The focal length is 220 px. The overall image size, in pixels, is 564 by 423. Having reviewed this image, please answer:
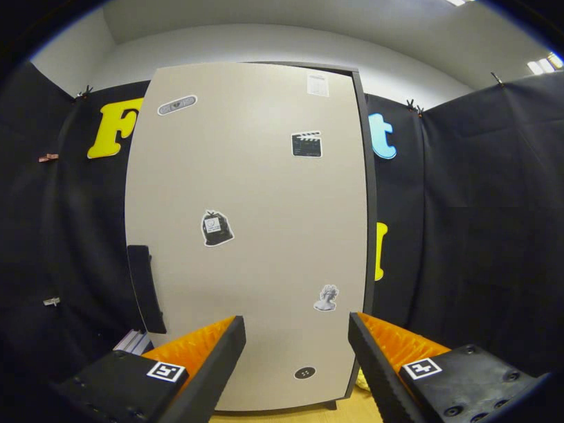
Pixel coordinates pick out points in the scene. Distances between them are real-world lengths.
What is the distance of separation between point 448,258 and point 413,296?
307mm

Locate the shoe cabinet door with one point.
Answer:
(250,226)

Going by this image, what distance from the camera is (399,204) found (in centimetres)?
96.7

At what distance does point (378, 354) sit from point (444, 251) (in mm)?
1093

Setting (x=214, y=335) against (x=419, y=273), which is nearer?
(x=214, y=335)

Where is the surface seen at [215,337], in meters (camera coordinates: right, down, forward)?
(-0.044, 0.091, 0.115)

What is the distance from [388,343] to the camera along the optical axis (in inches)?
3.68

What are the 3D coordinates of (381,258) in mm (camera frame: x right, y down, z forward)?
(462, 252, 947)

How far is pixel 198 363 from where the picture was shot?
0.084 m

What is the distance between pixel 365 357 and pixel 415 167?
114.5 centimetres

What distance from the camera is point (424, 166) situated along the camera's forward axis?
3.252 feet

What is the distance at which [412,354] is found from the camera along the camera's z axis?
7.6cm

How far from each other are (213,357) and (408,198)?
43.87 inches

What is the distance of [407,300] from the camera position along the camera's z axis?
95.0 centimetres

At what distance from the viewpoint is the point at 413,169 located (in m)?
0.978

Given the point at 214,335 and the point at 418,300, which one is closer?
the point at 214,335

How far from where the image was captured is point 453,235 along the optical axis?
830 millimetres

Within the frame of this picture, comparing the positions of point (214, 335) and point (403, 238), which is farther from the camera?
point (403, 238)
